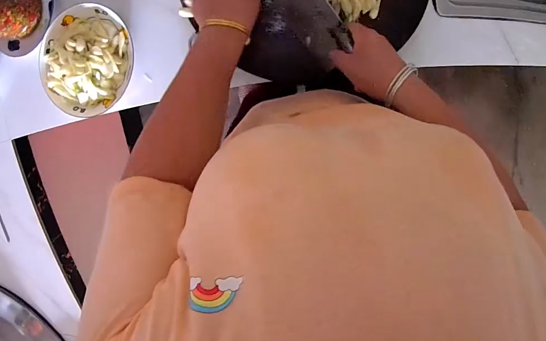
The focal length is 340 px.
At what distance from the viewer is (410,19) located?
1.451 ft

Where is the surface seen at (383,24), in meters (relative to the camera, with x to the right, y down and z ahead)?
(0.164, -0.214, 0.452)

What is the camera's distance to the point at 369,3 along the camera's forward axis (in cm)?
42.6

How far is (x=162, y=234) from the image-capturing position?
0.264 metres

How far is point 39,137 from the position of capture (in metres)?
0.662

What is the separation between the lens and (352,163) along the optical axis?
0.229m

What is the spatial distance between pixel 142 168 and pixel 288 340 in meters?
0.237

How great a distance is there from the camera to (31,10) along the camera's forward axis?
45.7cm

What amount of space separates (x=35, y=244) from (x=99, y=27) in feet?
1.869

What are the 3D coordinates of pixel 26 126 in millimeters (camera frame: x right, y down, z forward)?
(-547, -105, 616)

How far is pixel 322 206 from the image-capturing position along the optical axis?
20.5 cm

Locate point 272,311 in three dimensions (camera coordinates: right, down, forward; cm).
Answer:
(0.1, 7.5, 17.1)

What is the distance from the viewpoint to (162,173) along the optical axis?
1.071 feet

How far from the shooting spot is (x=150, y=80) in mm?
551
